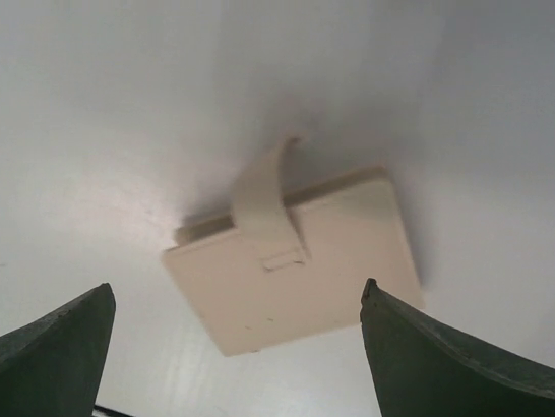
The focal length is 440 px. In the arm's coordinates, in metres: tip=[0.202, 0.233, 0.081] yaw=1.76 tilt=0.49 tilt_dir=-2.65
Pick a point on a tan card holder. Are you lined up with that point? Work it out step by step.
Tan card holder: at (270, 264)
Spot straight below the gripper: (252, 240)
Gap right in the picture ≈ 0.008 m
Gap up in the picture ≈ -0.014 m
Picture right, in the arm's axes = (cos(yaw), sin(yaw)) = (cos(1.76), sin(1.76)) = (-0.188, 0.982)
Picture up, in the arm's axes = (-sin(yaw), cos(yaw)) = (-0.982, -0.188)
Move = gap right × picture right + gap up × picture up = 0.008 × (-0.188, 0.982) + (-0.014) × (-0.982, -0.188) = (0.012, 0.010) m
New position = tip + move = (0.202, 0.233) + (0.012, 0.010) = (0.214, 0.243) m
Distance to move = √(0.012² + 0.010²) = 0.016 m
Lined up (within 0.02 m)? 0.016 < 0.02, so yes
